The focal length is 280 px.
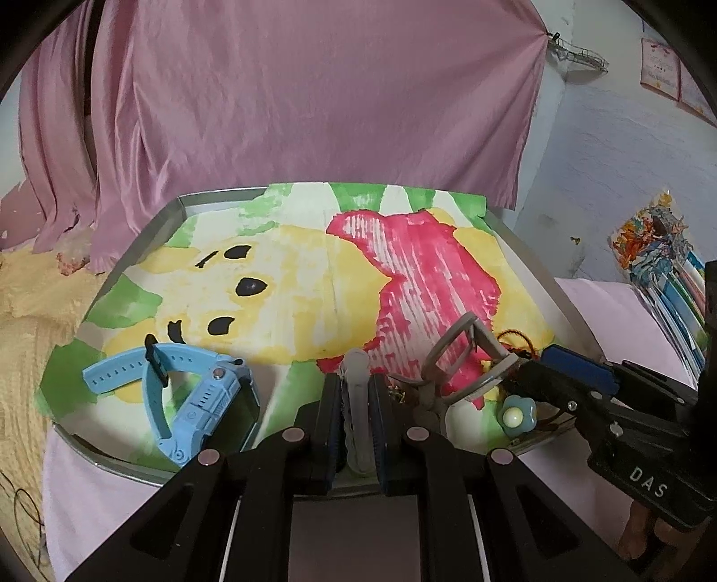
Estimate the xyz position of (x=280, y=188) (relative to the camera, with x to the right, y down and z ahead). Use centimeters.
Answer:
(-7.3, -12.2, 24.5)

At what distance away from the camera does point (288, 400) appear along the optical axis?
135mm

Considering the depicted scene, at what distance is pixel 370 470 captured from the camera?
104 millimetres

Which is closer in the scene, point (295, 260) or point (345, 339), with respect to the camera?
point (345, 339)

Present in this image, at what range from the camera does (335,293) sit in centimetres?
19.7

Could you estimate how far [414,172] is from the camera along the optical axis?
843 mm

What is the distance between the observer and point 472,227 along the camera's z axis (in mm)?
270

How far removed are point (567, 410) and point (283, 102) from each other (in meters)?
0.879

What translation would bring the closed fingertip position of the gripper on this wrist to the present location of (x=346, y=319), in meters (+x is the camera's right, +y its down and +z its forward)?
(-0.005, -0.030, 0.050)

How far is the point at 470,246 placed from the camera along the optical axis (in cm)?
25.8

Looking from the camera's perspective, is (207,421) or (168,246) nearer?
(207,421)

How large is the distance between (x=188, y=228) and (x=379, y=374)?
0.232 meters

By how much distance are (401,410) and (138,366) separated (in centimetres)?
13.8

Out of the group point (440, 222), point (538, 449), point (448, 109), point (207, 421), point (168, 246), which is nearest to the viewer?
point (207, 421)

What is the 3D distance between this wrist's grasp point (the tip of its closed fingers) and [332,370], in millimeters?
25

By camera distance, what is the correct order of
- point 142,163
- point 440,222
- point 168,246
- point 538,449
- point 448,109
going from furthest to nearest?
1. point 448,109
2. point 142,163
3. point 440,222
4. point 168,246
5. point 538,449

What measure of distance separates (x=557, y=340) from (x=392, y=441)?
195 millimetres

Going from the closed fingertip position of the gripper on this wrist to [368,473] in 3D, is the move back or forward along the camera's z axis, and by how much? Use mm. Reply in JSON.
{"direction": "back", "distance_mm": 27}

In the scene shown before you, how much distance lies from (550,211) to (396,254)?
1.220 metres

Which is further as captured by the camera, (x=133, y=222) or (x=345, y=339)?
(x=133, y=222)

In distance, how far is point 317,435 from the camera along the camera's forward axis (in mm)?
79

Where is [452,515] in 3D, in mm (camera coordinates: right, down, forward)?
(22, 46, 47)

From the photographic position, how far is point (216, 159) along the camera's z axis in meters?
0.630

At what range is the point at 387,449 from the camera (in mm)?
73

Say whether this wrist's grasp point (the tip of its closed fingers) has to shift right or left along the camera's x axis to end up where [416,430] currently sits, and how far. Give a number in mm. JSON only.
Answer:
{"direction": "right", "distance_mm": 20}

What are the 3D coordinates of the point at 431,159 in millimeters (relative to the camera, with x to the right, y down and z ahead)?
(263, -523, 812)

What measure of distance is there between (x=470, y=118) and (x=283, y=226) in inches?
34.89
